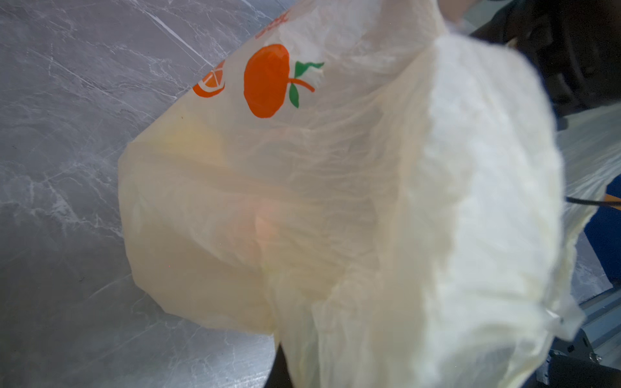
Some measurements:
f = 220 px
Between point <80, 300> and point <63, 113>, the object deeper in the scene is point <63, 113>.
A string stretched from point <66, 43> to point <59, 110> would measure 8.5 cm.
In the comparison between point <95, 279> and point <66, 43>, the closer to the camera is point <95, 279>.
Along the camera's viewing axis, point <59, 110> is 22.5 cm out.
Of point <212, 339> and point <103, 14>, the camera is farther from point <103, 14>.
